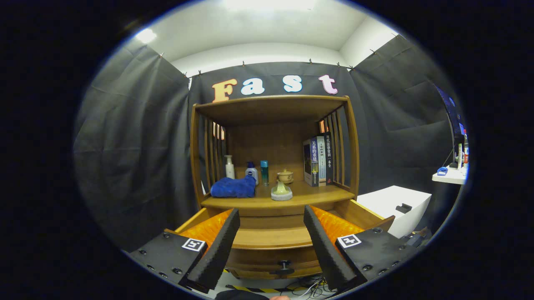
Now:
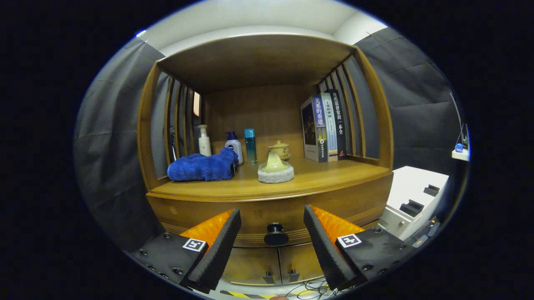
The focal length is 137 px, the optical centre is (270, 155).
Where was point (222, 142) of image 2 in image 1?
[243, 168]
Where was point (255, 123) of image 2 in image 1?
[268, 153]
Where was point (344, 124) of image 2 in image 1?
[332, 159]
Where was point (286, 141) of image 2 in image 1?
[291, 168]
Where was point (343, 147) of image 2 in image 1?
[330, 176]
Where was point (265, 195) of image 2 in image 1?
[275, 207]
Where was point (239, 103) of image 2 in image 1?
[256, 137]
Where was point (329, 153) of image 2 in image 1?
[320, 180]
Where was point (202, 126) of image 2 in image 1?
[229, 156]
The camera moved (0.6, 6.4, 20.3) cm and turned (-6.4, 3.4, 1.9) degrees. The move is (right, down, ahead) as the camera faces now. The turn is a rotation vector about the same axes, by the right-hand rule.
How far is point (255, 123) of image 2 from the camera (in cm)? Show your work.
Same point in image 1: (268, 153)
Lens distortion: too large to triangulate
Depth ≈ 56.9 cm
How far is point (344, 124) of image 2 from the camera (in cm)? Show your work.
Same point in image 1: (332, 159)
Lens distortion: too large to triangulate
Depth ≈ 39.2 cm
